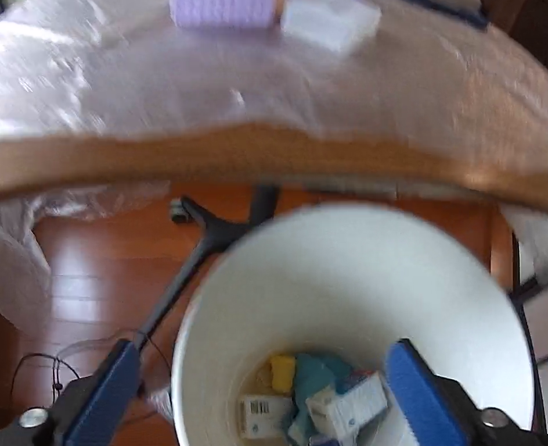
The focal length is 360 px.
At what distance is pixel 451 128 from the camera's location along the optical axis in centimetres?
20.4

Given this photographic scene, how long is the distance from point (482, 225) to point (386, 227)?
1319 millimetres

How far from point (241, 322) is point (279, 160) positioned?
187 mm

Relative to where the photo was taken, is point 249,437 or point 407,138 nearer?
point 407,138

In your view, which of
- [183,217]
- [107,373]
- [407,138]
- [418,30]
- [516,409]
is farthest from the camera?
[183,217]

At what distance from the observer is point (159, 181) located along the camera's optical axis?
147 mm

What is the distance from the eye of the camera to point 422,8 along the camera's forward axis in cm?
37.8

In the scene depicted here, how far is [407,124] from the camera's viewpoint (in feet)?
0.634

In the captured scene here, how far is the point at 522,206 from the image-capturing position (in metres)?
0.183

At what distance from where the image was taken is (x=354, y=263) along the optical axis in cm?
30.7

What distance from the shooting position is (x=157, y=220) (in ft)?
3.561

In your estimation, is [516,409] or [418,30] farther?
[418,30]

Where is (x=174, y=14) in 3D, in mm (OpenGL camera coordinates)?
(-65, 143, -206)

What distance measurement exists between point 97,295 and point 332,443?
2.658 feet

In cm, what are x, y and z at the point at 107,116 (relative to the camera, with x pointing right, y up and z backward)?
(-8.2, 5.5, -15.9)

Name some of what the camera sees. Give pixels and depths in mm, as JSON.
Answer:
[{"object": "plastic-covered table", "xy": [161, 85], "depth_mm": 178}, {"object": "white box", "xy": [330, 20], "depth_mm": 215}]

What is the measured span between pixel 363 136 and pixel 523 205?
11.3 centimetres

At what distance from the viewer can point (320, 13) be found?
8.71 inches
